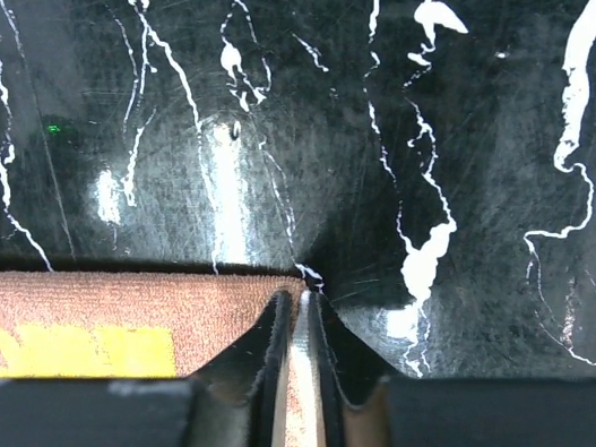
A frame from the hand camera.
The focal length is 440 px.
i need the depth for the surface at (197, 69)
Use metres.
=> around 0.132 metres
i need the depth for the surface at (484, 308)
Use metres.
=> around 0.140 metres
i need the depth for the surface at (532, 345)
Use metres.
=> around 0.141 metres
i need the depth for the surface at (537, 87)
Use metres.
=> around 0.116 metres
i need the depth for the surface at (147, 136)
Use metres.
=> around 0.143 metres
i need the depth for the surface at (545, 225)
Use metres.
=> around 0.128 metres
